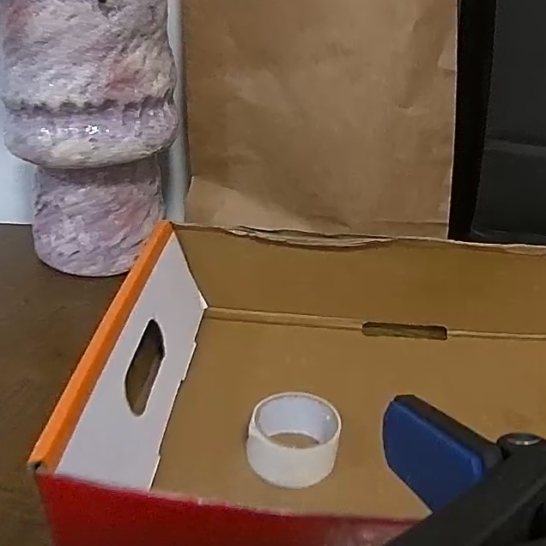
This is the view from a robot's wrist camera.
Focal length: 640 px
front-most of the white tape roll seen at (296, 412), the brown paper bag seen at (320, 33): the white tape roll
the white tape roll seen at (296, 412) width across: 43mm
